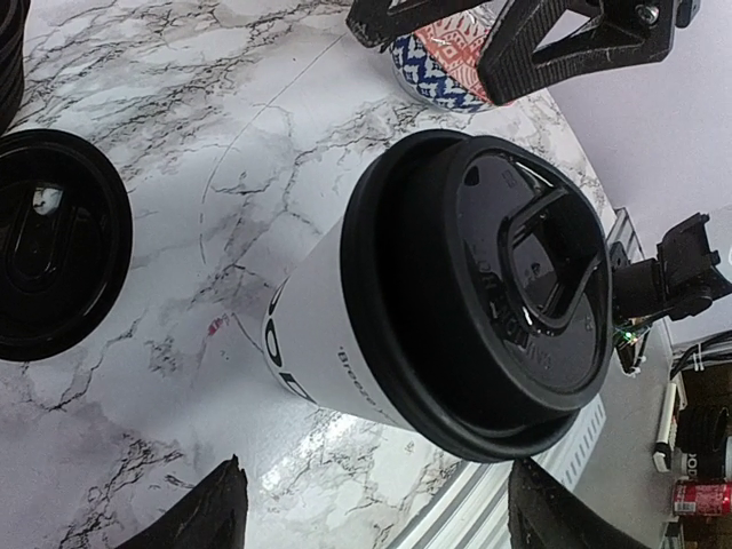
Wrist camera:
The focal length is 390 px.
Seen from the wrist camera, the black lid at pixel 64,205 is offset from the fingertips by 12.9 centimetres to the left.
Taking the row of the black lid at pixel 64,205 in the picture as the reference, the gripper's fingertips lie below it.
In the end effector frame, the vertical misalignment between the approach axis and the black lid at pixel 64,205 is 6.5 centimetres up.
